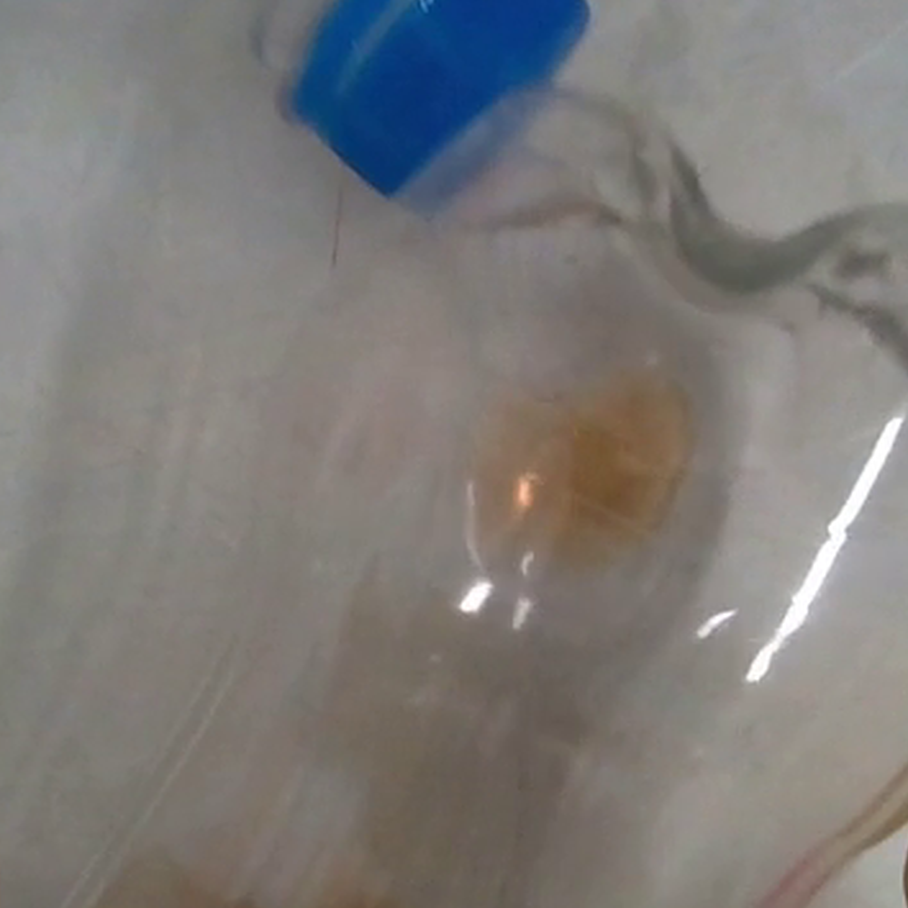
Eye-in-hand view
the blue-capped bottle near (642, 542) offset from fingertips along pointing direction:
0.048 m
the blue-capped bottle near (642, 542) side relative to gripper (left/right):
right
